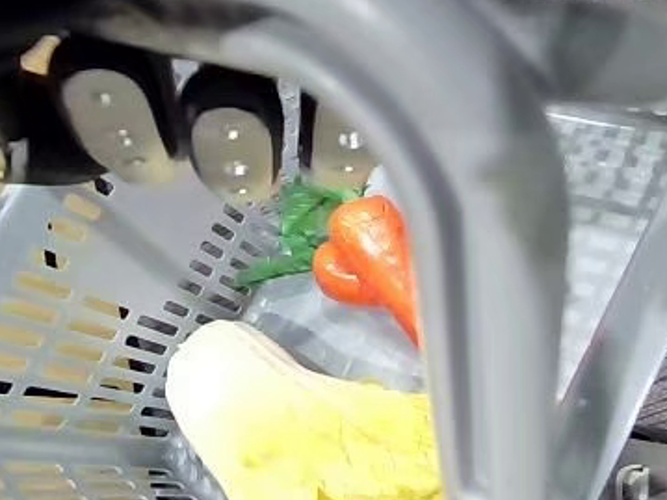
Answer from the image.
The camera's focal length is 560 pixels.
How far off is the spot at pixel x=248, y=25 from whoever took this picture? [centimetres]
Answer: 6.0 cm
From the viewpoint of this shot, is the yellow cabbage leaf at x=307, y=452 under 63 cm away? Reply YES or NO.
Answer: YES
The basket at x=25, y=352: more than 10 cm from the lens or not? Reply YES or NO.
Answer: YES
